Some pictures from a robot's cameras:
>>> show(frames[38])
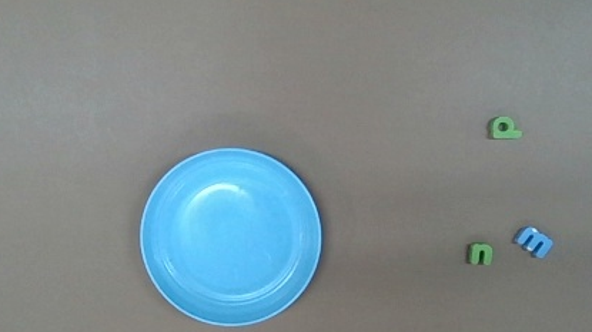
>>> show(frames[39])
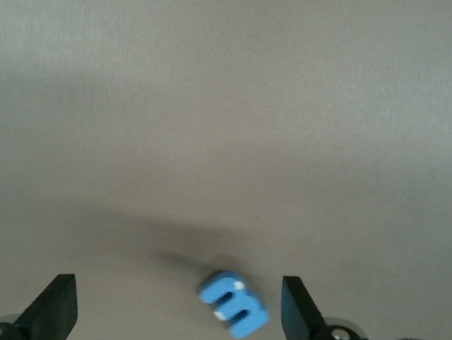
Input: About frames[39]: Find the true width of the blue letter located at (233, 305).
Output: 24 mm
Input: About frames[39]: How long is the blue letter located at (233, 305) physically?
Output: 39 mm
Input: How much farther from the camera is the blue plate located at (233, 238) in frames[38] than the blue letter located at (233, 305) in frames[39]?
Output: 434 mm
